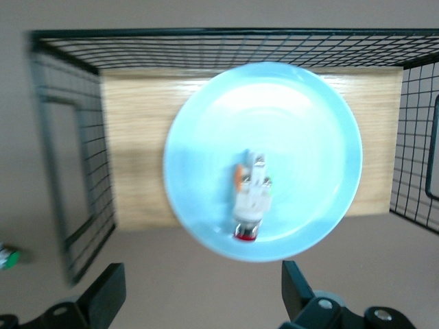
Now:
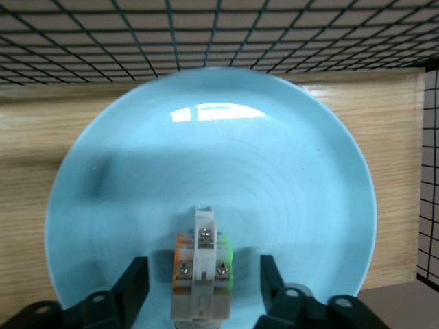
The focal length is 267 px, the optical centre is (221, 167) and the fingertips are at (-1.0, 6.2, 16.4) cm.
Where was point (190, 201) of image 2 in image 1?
[245, 145]
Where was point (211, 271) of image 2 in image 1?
[261, 181]
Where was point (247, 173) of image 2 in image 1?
[283, 130]
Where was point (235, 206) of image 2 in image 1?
[273, 150]
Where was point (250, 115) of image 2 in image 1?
[286, 92]
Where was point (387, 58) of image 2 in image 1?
[375, 60]
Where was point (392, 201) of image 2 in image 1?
[375, 156]
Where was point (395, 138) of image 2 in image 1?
[380, 113]
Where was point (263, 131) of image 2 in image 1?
[294, 103]
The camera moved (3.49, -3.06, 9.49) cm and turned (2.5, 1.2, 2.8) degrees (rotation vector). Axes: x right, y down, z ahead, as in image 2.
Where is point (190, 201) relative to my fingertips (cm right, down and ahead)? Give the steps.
In image 1: (245, 145)
Lens distortion: small
With the camera's turn undone = (245, 145) rotated by (-2.5, -1.2, -2.8) degrees = (239, 156)
Disparity in x = 239 - 190 = 49 px
Pixels from centre = 239 - 221 = 18 px
Depth = (focal length * move right - pixels from centre * move ahead) / disparity = (267 * 3.49 - 18 * 9.49) / 49 = (931.83 - 170.82) / 49 = 761.01 / 49 = 15.5 cm
Right of the camera = (x - centre x) * depth / focal length = (190 - 221) * 15.5 / 267 = -1.8 cm
Down from the camera = (y - centre y) * depth / focal length = (201 - 167) * 15.5 / 267 = 2.0 cm
From the fingertips = (right, down, depth) - fingertips = (-1.8, 2.0, 15.5) - (-1.0, 6.2, 16.4) = (-0.8, -4.2, -0.9) cm
If I closed now, would that point be between the fingertips? no
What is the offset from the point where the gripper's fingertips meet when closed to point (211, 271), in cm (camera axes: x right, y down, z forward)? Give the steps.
In image 1: (261, 181)
Lens distortion: small
With the camera's turn undone = (261, 181) rotated by (-2.5, -1.2, -2.8) degrees = (256, 191)
Disparity in y = 191 - 271 = -80 px
Pixels from centre = 191 - 167 = 24 px
Depth = (focal length * move down - pixels from centre * move ahead) / disparity = (267 * (-3.06) - 24 * 9.49) / (-80) = (-817.02 - 227.76) / (-80) = -1044.78 / (-80) = 13.1 cm
Right of the camera = (x - centre x) * depth / focal length = (211 - 221) * 13.1 / 267 = -0.5 cm
Down from the camera = (y - centre y) * depth / focal length = (271 - 167) * 13.1 / 267 = 5.1 cm
From the fingertips = (right, down, depth) - fingertips = (-0.5, 5.1, 13.1) - (-1.0, 6.2, 16.4) = (0.5, -1.1, -3.3) cm
If I closed now, would that point be between the fingertips? maybe
